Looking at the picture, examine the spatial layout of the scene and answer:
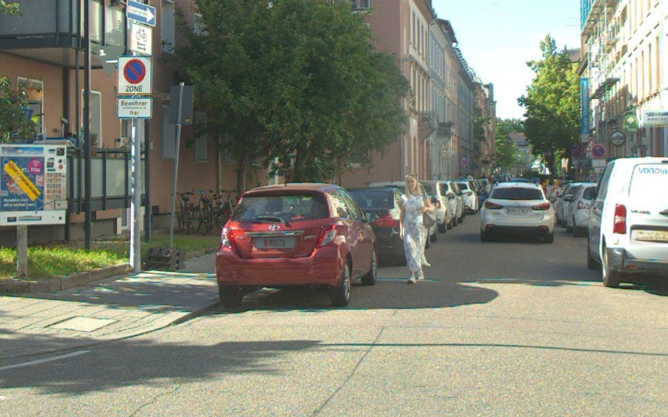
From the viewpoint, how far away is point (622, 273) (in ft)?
50.5

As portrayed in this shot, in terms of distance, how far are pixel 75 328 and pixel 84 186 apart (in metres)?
7.24

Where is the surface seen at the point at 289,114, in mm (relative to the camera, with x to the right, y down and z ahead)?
(-1111, -2247, 25260)

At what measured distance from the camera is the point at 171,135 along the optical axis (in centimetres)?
2769

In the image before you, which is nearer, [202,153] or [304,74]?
[304,74]

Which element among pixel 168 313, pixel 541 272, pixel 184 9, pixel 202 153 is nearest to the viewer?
pixel 168 313

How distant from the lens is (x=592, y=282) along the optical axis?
1563 centimetres

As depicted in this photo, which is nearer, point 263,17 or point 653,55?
point 263,17

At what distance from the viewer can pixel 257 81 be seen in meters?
25.2

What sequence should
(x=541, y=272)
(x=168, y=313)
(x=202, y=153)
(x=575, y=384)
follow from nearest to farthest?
(x=575, y=384), (x=168, y=313), (x=541, y=272), (x=202, y=153)

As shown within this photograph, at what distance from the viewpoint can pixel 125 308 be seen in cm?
1229

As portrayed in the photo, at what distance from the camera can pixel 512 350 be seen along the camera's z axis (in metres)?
9.10

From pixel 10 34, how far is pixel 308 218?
794 centimetres

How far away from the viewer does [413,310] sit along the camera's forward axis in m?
12.1

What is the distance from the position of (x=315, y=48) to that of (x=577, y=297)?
43.7ft

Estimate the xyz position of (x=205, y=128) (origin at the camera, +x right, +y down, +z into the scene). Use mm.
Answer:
(-3513, -2064, 27137)

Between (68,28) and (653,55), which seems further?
(653,55)

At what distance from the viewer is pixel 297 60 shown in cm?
2436

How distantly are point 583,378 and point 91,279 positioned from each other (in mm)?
8431

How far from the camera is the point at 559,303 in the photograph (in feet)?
41.9

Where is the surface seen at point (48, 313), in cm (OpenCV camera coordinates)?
(-332, 117, 1160)

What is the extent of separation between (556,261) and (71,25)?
9.97m

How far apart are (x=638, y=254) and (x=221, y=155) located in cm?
1921
